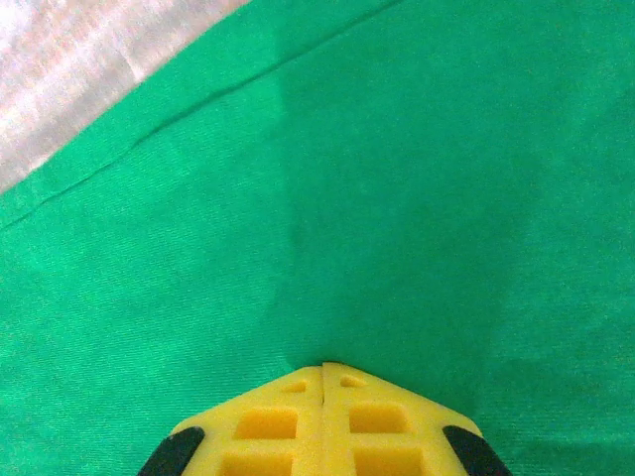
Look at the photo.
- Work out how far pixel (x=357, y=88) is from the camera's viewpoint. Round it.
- 4 inches.
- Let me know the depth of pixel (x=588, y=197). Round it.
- 3 inches.
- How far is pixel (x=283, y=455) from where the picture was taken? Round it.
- 2 inches.
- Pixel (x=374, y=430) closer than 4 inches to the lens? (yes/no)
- Yes.
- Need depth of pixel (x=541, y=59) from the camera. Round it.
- 3 inches.
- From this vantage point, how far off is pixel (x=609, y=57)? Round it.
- 3 inches.
